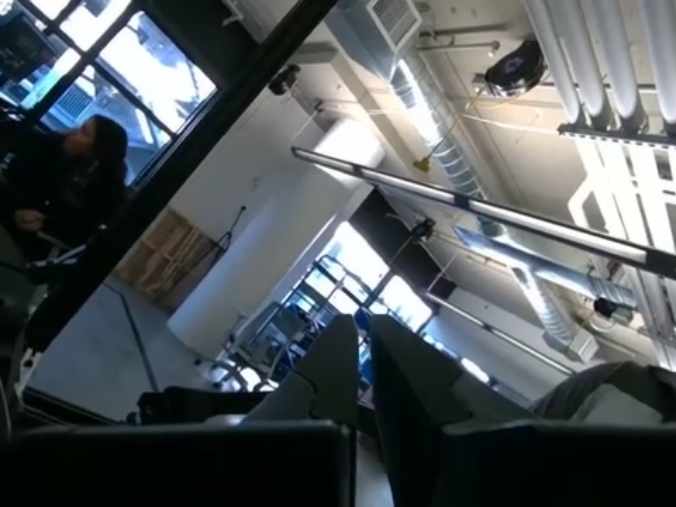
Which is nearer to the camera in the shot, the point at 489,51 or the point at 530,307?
the point at 489,51

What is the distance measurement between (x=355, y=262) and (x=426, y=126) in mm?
2262

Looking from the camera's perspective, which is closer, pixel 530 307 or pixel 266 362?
pixel 266 362

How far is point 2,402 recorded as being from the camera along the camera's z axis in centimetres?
23.8

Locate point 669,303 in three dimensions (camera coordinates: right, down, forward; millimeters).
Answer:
(2372, 359, 3313)

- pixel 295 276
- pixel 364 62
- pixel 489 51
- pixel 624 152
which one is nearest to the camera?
pixel 624 152

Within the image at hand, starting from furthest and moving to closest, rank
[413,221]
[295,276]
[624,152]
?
[413,221] → [295,276] → [624,152]

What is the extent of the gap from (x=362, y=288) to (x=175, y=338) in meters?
2.19

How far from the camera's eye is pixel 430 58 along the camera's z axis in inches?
136.51

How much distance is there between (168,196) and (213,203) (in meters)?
4.53

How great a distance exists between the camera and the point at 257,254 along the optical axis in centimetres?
502.6

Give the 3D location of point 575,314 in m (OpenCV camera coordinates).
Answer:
(2.575, 0.667, 5.017)

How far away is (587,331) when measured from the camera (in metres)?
5.15

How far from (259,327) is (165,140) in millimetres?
2184

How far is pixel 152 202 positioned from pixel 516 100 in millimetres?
3062

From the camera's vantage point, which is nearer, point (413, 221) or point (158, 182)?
point (158, 182)

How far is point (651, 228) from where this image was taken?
2.63m

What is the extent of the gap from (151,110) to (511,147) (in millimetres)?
3425

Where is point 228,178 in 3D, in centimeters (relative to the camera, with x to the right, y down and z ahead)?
(-121.0, -83.1, 501.1)

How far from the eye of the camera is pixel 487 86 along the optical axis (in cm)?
281.0

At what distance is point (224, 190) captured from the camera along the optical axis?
197.50 inches

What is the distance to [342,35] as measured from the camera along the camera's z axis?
3190 millimetres

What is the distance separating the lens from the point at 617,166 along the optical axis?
2370mm
